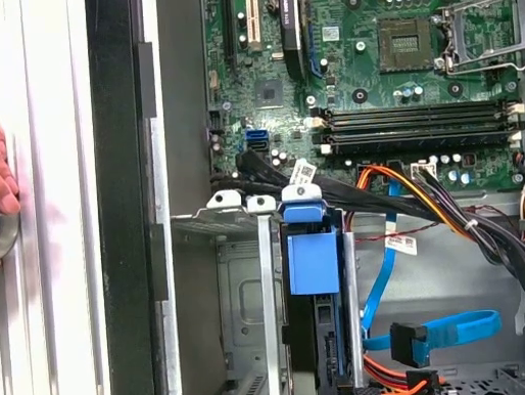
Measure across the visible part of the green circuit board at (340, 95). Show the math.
Real span ~ 24.5 cm
Opposite edges: (208, 95), (518, 95)
Span in the image = 518 - 208 = 310 px
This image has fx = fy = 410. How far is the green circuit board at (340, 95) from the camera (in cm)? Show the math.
Depth = focal length * real span / span in the image = 410 * 24.5 / 310 = 32.4 cm
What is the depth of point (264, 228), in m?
0.182
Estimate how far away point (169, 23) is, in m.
0.231
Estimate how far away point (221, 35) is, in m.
0.320
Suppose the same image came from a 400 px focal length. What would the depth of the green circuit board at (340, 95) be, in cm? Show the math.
Depth = focal length * real span / span in the image = 400 * 24.5 / 310 = 31.6 cm
